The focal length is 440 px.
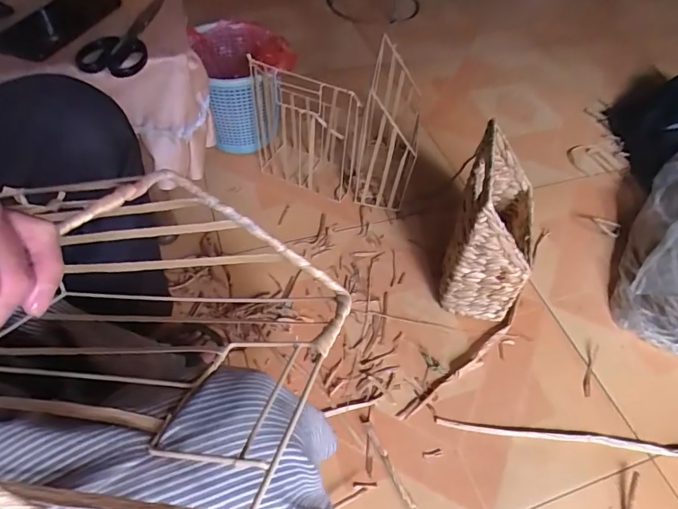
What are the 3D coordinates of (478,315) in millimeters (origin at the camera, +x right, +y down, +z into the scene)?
(263, 114, 826)

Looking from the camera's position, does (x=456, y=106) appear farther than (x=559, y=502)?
Yes

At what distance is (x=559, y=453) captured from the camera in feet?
2.33

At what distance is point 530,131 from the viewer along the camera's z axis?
3.959ft

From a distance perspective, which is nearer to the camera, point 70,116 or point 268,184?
point 70,116

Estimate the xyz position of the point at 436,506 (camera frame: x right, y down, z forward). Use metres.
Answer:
(0.146, 0.377, 0.655)

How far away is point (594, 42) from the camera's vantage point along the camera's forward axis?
4.741ft

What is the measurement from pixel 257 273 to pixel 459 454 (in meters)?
0.50

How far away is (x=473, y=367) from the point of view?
0.78 meters

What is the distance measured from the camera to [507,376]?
30.65 inches

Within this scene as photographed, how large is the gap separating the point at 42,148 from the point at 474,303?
0.69m

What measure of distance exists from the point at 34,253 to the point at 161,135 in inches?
17.15

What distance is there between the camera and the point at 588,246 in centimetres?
96.2

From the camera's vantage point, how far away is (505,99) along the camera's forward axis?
4.235ft

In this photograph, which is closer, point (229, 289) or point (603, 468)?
point (603, 468)

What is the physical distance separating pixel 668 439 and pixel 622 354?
0.499ft

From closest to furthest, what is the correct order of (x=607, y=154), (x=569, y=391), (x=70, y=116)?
(x=70, y=116)
(x=569, y=391)
(x=607, y=154)

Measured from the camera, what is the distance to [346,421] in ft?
2.34

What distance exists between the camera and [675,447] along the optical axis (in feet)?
2.38

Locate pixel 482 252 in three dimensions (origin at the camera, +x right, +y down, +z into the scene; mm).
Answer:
(227, -4, 689)

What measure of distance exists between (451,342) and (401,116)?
1.846 ft

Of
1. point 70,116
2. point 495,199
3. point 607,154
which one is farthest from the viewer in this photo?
point 607,154

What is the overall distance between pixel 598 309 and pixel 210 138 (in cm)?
81.2
